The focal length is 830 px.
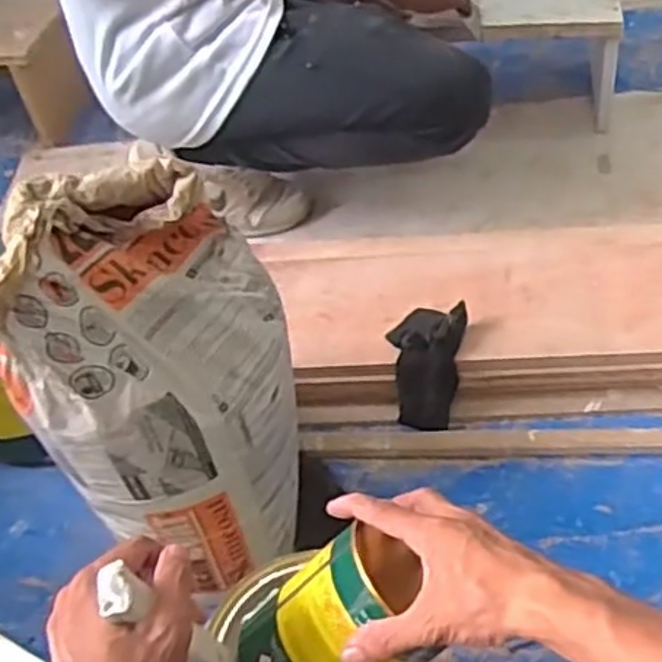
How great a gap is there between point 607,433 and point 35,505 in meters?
0.645

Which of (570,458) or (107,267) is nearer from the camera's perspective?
(107,267)

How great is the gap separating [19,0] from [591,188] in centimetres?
102.8

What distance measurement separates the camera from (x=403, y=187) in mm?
1265

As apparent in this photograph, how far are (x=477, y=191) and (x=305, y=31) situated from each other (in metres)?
0.378

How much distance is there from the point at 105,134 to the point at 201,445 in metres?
0.905

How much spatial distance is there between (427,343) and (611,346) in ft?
0.702

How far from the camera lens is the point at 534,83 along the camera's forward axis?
1.523 meters

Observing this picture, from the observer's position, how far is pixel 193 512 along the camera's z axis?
757 mm

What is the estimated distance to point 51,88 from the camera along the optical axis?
144.0cm

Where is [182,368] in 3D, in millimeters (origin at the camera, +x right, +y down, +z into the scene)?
(-121, 32, 710)

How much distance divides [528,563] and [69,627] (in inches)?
10.54

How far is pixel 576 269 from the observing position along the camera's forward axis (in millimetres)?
1024

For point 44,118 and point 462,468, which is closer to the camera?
point 462,468

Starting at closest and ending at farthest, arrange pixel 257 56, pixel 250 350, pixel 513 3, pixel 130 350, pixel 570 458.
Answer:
pixel 130 350 < pixel 250 350 < pixel 570 458 < pixel 257 56 < pixel 513 3

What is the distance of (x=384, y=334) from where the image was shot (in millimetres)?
1000

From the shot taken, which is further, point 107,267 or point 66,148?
point 66,148

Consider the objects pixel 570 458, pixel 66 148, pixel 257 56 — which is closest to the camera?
pixel 570 458

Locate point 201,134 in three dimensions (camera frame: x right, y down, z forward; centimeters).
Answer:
(-15.9, -24.5, 108.3)

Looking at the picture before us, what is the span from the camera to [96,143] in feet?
4.789

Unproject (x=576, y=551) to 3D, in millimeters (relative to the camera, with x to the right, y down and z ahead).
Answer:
(254, 229, 831)

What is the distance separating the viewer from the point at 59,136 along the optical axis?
149.4 centimetres

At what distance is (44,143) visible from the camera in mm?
1491
